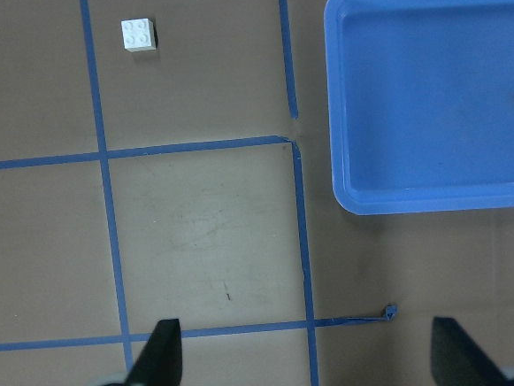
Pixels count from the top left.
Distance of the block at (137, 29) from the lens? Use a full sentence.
The block at (137, 29) has a depth from the camera of 479 mm.

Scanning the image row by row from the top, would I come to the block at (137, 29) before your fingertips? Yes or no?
Yes.

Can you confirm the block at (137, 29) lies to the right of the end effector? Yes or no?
No.

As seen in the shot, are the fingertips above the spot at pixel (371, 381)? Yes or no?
Yes.

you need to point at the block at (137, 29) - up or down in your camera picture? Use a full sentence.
Aiming the end effector at the block at (137, 29) requires, in the camera image, a move up.

